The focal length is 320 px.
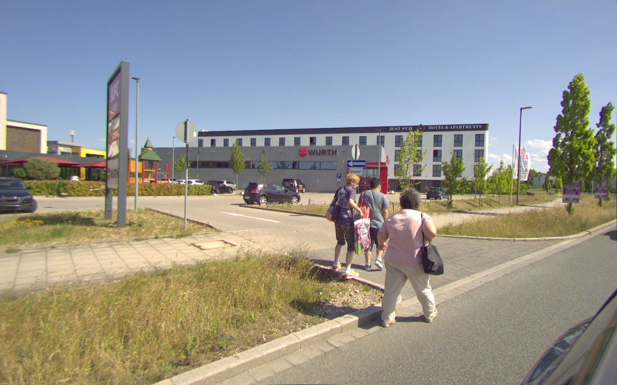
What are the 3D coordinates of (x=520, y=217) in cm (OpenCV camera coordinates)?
(846, 106, 1250)

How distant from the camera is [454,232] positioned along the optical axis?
979 centimetres

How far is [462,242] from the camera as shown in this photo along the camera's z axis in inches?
333

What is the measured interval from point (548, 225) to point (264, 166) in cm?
3846

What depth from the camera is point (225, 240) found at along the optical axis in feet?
25.0

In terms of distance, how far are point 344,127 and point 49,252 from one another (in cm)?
7284

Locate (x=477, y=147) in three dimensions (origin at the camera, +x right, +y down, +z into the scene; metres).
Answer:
(36.34, -8.46, 66.94)

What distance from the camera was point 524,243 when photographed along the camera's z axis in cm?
838

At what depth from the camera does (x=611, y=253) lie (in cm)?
735

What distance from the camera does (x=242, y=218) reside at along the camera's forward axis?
40.0ft

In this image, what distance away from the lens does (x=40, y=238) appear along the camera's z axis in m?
6.90

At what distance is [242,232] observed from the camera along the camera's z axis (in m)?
8.73

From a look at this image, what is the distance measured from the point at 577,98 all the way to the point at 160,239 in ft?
61.4

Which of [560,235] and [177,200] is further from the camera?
[177,200]

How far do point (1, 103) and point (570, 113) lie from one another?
4679 cm

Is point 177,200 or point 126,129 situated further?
point 177,200

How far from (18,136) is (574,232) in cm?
4591

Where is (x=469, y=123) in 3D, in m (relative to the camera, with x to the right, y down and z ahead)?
(34.83, -13.23, 67.19)

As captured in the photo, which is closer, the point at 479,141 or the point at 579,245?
the point at 579,245

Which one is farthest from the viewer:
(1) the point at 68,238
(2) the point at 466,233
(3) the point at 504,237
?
(2) the point at 466,233

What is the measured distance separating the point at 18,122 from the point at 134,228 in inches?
1443

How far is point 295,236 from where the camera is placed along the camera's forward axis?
334 inches

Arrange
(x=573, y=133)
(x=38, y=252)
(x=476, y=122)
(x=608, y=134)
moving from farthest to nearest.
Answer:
(x=476, y=122) > (x=608, y=134) > (x=573, y=133) > (x=38, y=252)
